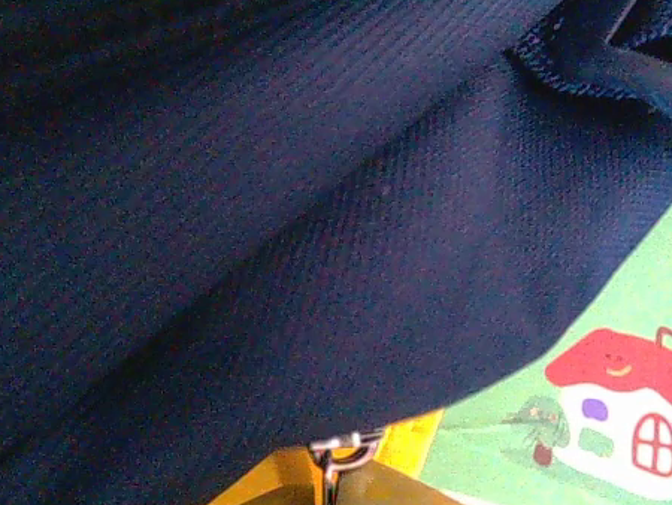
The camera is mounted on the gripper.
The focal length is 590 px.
spatial distance the red-roofed mushroom house seen at x=626, y=396 to the point at x=614, y=454 = 1.3 centimetres
distance between the point at x=469, y=472 and the point at x=578, y=460 = 2.3 centimetres
the point at x=669, y=226 depth from viewpoint = 14.3 centimetres
distance from the point at x=587, y=357 to the point at x=554, y=371 = 0.8 centimetres
the red-roofed mushroom house seen at x=626, y=396 camera depth = 12.6 centimetres
